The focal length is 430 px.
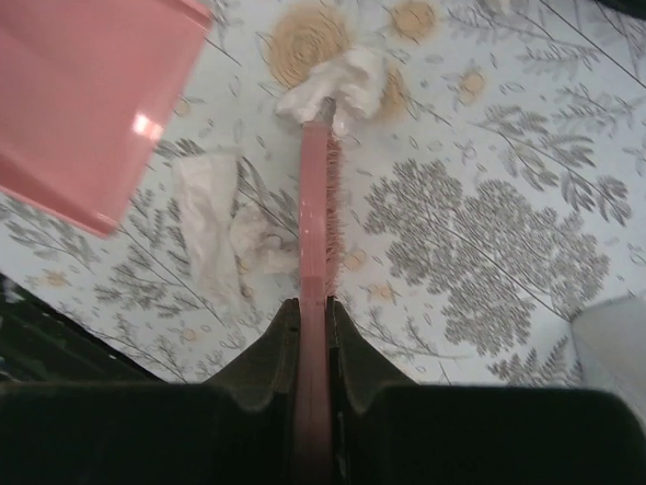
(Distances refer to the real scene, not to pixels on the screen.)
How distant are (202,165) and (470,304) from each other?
7.23 inches

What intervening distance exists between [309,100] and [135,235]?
5.43 inches

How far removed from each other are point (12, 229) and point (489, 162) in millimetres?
297

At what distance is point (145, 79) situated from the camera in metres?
0.238

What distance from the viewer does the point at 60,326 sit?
0.297 metres

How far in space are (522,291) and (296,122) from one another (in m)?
0.172

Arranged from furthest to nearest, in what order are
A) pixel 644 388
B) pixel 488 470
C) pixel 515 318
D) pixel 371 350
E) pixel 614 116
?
pixel 515 318
pixel 614 116
pixel 644 388
pixel 371 350
pixel 488 470

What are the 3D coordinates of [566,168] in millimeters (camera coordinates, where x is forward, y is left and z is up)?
(241, -136, 42)

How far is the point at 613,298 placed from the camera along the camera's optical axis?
0.870 ft

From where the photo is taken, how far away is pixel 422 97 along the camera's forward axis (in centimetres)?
23.3

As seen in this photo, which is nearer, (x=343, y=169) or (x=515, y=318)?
(x=343, y=169)

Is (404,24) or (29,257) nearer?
(404,24)

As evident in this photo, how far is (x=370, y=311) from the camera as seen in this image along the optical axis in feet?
0.910

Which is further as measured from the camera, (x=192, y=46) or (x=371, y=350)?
(x=192, y=46)

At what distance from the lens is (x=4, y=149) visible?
0.832ft

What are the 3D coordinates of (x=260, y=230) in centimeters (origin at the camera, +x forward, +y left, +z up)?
(26.3, 3.8, 0.7)

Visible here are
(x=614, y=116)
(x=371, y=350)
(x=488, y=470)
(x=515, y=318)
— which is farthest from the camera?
(x=515, y=318)

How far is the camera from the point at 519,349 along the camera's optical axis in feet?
0.922

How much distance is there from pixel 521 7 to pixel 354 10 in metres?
0.084

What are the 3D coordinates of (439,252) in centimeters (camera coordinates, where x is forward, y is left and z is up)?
(26.2, -7.1, -0.6)

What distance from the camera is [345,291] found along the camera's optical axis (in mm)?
273

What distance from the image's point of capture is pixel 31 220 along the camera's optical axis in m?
0.270

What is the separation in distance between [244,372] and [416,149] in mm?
190
